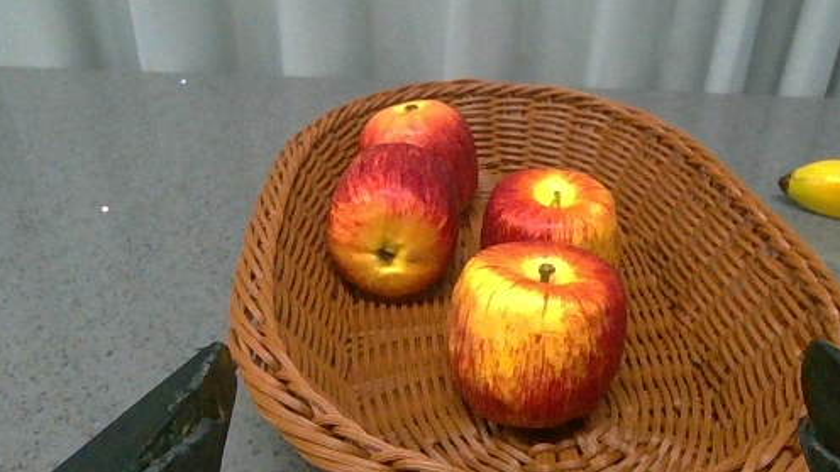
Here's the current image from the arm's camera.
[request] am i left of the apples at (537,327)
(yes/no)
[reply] Yes.
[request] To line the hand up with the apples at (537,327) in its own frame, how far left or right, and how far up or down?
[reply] Right: 22 millimetres, then down: 79 millimetres.
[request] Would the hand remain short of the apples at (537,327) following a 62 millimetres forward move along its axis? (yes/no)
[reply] Yes.
